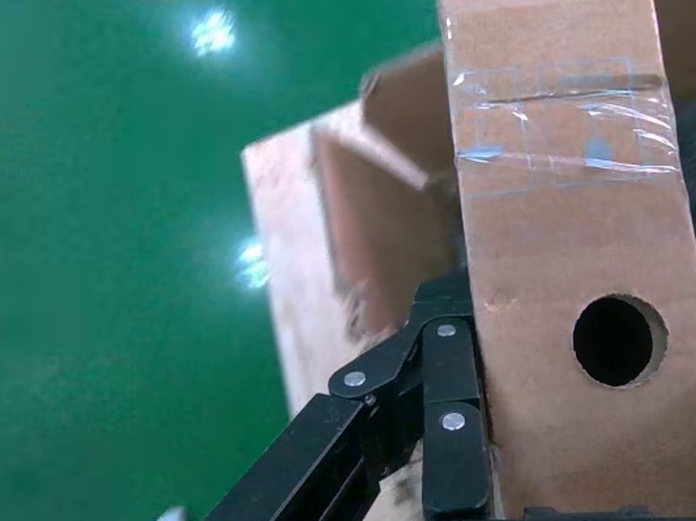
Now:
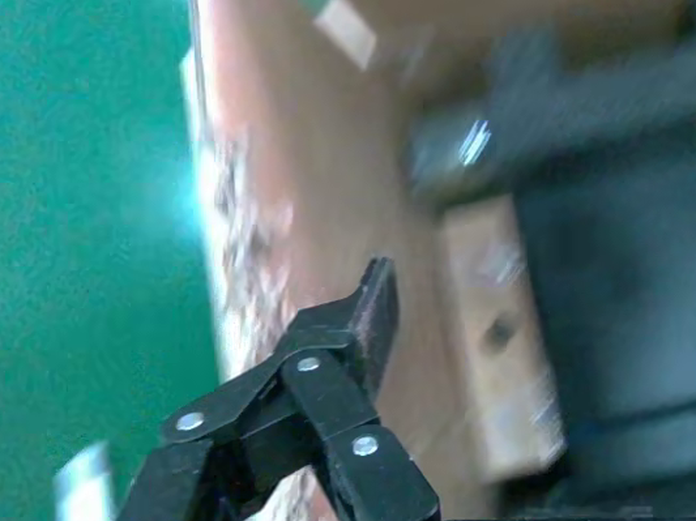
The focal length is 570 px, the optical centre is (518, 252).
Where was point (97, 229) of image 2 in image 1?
[259, 327]
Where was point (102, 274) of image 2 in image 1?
[264, 362]
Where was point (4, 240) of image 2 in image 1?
[192, 339]
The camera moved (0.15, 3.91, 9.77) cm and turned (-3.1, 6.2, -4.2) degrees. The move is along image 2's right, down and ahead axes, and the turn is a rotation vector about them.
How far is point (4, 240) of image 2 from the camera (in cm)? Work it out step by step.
Match in image 1: (192, 339)
Lens distortion: small
Corrected for the turn = (192, 339) rotated by (3.1, -6.2, 4.2) degrees = (102, 285)
Parallax in x = 102 - 4 = 98 px
Pixels from centre = 102 - 518 = -416 px
Depth = (focal length × move right - pixels from centre × move ahead) / parallax = (570 × 0.15 - (-416) × 9.77) / 98 = (85.5 - (-4064.32)) / 98 = 4149.82 / 98 = 42.3 cm
